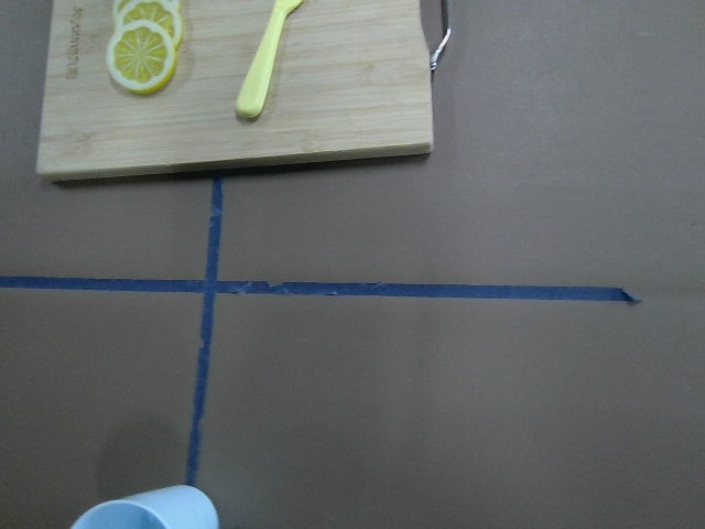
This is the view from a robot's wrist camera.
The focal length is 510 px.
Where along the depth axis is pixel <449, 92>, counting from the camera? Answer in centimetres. around 41.0 centimetres
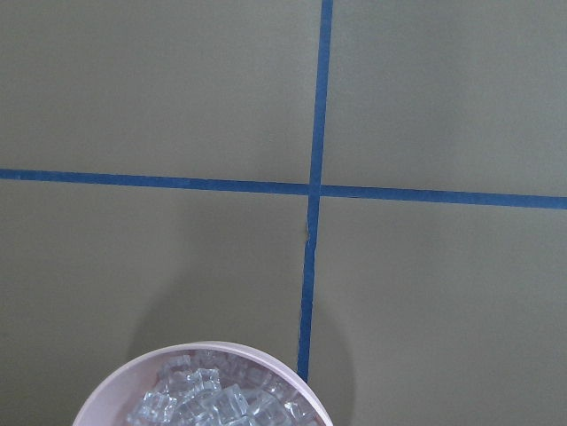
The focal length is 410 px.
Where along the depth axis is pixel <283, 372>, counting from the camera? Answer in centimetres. around 26.8 centimetres
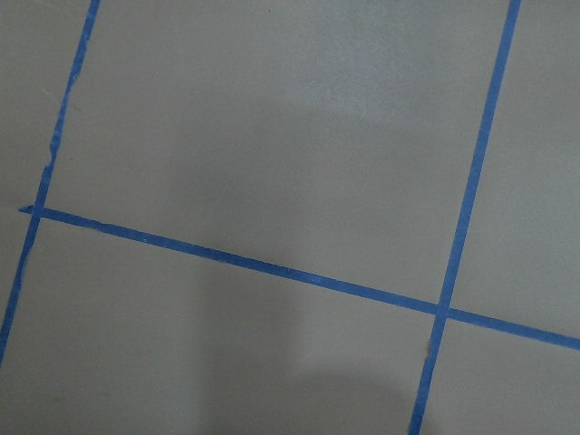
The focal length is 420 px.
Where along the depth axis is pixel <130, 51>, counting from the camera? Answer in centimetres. around 41.6 centimetres
